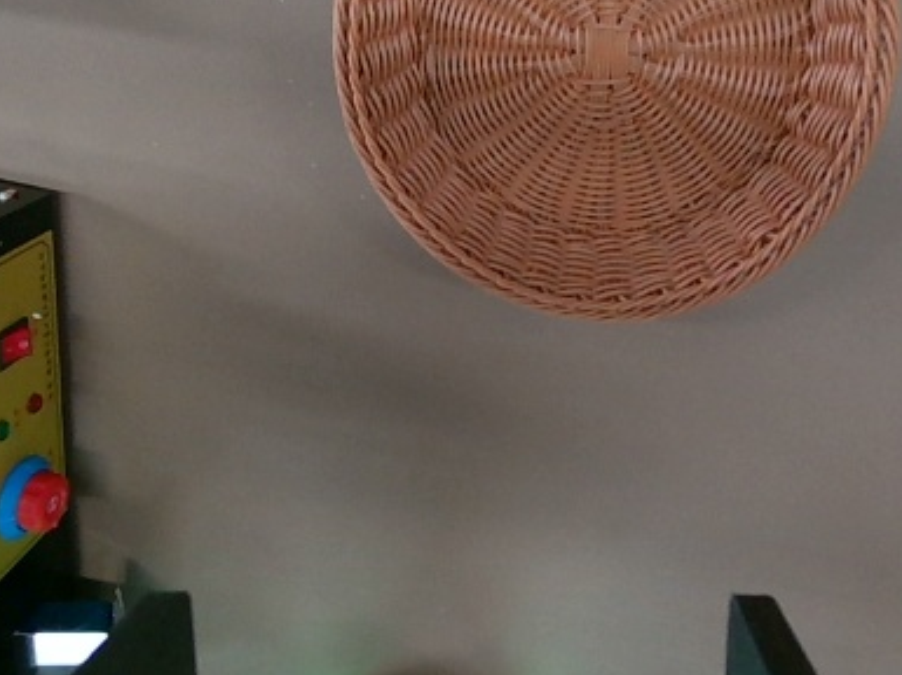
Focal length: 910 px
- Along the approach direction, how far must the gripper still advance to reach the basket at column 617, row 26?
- Along the tool axis, the basket at column 617, row 26 sits beyond the tool tip by 37 cm.
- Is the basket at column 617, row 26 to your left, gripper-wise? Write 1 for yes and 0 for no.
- 0
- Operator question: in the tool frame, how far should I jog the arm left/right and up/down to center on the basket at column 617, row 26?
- The sideways and vertical offset from the gripper's axis to the basket at column 617, row 26 is 6 cm to the right and 15 cm up.
